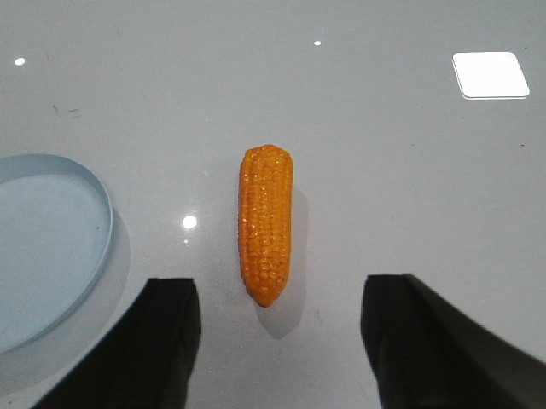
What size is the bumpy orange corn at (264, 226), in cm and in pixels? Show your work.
Real size ≈ 13.1 cm
Endpoints: (262, 306), (267, 145)
Size in pixels = sqrt((267 - 262)^2 + (306 - 145)^2) = 161 px
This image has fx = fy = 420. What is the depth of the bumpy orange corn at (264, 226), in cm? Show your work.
Distance = focal length * real size / size in pixels = 420 * 13.1 / 161 = 34.2 cm
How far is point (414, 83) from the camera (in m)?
0.441
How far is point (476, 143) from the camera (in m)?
0.394
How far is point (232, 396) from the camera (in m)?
0.287
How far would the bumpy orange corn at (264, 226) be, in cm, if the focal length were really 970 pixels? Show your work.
Distance = focal length * real size / size in pixels = 970 * 13.1 / 161 = 78.9 cm
